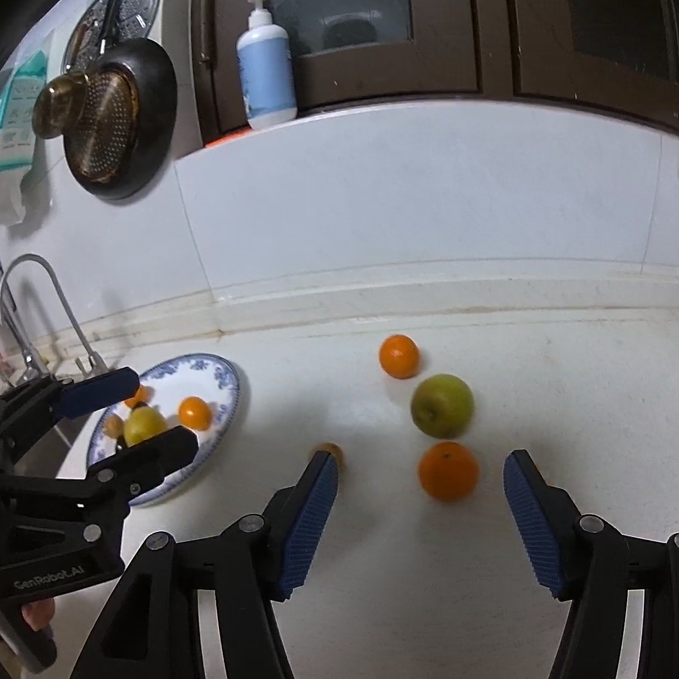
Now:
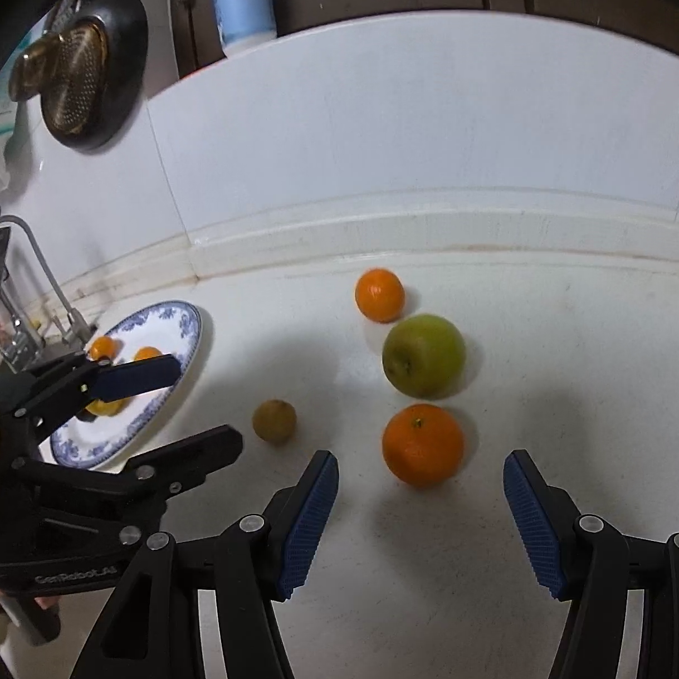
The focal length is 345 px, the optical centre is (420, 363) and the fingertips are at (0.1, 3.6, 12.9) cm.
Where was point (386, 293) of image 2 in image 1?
[406, 356]
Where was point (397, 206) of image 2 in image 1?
[404, 276]
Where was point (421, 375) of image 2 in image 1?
[443, 420]
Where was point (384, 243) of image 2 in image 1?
[393, 307]
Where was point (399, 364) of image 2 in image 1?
[425, 413]
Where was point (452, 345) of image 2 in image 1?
[465, 398]
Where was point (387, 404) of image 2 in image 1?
[414, 444]
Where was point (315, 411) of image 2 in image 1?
[353, 452]
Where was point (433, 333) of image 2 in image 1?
[451, 390]
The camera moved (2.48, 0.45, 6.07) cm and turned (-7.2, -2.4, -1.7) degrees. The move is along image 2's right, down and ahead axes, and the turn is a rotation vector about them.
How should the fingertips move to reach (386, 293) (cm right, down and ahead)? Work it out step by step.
In image 1: (406, 356)
Lens distortion: small
Corrected for the turn = (406, 356) rotated by (7.2, 2.4, 1.7) degrees = (421, 312)
Disparity in x = 421 - 386 = 35 px
Pixels from centre = 421 - 420 = 1 px
Depth = (focal length * move right - pixels from centre * move ahead) / disparity = (345 * 2.48 - 1 * 6.07) / 35 = (855.6 - 6.07) / 35 = 849.53 / 35 = 24.3 cm
Right of the camera = (x - centre x) * depth / focal length = (386 - 420) * 24.3 / 345 = -2.4 cm
Down from the camera = (y - centre y) * depth / focal length = (293 - 363) * 24.3 / 345 = -4.9 cm
From the fingertips = (right, down, depth) - fingertips = (-2.4, -4.9, 24.3) - (0.1, 3.6, 12.9) = (-2.5, -8.5, 11.4) cm
Would the fingertips close on that exact spot? no
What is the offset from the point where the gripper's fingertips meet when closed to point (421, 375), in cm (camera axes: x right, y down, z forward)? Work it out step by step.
In image 1: (443, 420)
Lens distortion: small
Corrected for the turn = (443, 420) rotated by (7.2, 2.4, 1.7) degrees = (456, 377)
Disparity in x = 456 - 421 = 35 px
Pixels from centre = 456 - 420 = 36 px
Depth = (focal length * move right - pixels from centre * move ahead) / disparity = (345 * 2.48 - 36 * 6.07) / 35 = (855.6 - 218.52) / 35 = 637.08 / 35 = 18.2 cm
Right of the camera = (x - centre x) * depth / focal length = (421 - 420) * 18.2 / 345 = 0.1 cm
Down from the camera = (y - centre y) * depth / focal length = (375 - 363) * 18.2 / 345 = 0.6 cm
From the fingertips = (right, down, depth) - fingertips = (0.1, 0.6, 18.2) - (0.1, 3.6, 12.9) = (0.0, -3.0, 5.3) cm
Would the fingertips close on that exact spot? no
